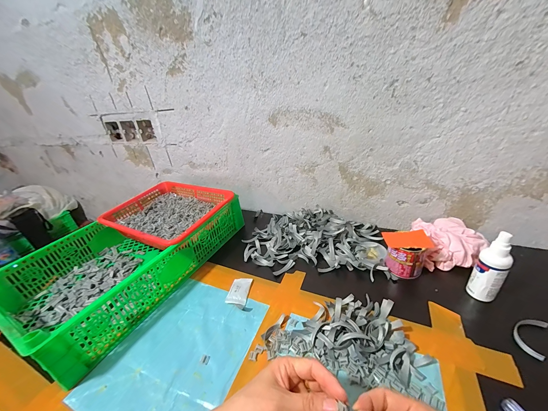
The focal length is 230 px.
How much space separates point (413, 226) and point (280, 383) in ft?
1.41

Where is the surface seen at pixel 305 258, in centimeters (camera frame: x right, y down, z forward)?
(7.2, 12.1, 53.0)

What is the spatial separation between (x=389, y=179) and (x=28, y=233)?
4.751ft

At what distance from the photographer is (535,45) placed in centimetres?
36.2

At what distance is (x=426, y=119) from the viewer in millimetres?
464

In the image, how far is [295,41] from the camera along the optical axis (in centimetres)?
48.7

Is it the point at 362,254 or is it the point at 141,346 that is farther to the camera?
the point at 362,254

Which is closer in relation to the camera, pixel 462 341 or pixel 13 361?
pixel 462 341

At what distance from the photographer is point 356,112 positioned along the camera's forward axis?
19.90 inches

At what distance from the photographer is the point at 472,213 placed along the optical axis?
20.08 inches

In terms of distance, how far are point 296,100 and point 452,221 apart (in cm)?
44.8

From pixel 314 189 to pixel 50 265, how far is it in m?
0.64

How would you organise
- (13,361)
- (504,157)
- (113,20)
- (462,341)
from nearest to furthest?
1. (462,341)
2. (504,157)
3. (13,361)
4. (113,20)

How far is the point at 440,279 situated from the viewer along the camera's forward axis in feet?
1.53

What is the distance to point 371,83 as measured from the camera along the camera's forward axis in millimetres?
471

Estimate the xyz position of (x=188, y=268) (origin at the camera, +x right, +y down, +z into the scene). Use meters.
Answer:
(-0.195, 0.144, 0.533)

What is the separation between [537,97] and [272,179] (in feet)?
1.78

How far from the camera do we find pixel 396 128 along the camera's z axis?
0.49m

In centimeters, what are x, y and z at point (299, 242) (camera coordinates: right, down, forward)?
(6.2, 8.9, 56.3)

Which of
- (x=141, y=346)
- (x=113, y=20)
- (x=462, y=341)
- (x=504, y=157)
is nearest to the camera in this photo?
(x=462, y=341)

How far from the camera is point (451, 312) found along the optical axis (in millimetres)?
385

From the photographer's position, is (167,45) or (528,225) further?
(167,45)

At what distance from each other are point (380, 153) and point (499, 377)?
41.3cm
